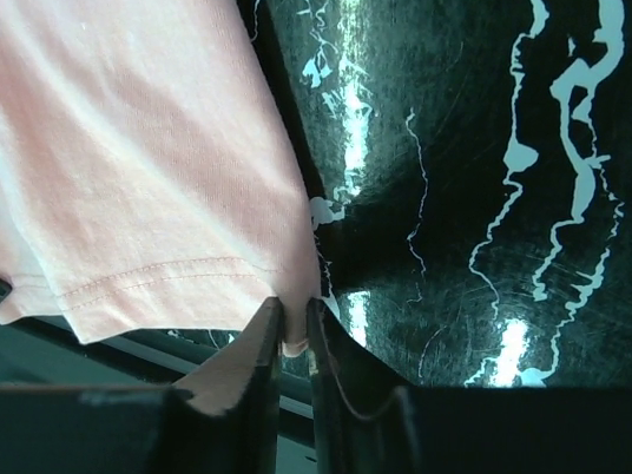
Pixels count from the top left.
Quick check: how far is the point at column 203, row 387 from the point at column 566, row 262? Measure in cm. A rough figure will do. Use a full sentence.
The estimated distance from the point at column 566, row 262 to the point at column 203, row 387 is 9 centimeters.

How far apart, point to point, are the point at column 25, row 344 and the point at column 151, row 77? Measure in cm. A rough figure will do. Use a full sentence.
The actual distance between the point at column 25, row 344 and the point at column 151, row 77 is close to 25 centimeters.

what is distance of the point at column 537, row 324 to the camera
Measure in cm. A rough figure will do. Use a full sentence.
The scene depth at the point at column 537, row 324 is 13 centimeters.

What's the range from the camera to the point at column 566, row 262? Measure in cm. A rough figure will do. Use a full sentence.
From the lens, the point at column 566, row 262 is about 12 centimeters away.

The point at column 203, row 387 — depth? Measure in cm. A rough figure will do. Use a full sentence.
The point at column 203, row 387 sits 8 centimeters from the camera.

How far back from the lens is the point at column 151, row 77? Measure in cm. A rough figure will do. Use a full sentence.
Measured from the camera, the point at column 151, row 77 is 13 centimeters away.

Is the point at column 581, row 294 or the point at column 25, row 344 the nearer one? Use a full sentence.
Of the point at column 581, row 294 and the point at column 25, row 344, the lower depth value goes to the point at column 581, row 294.

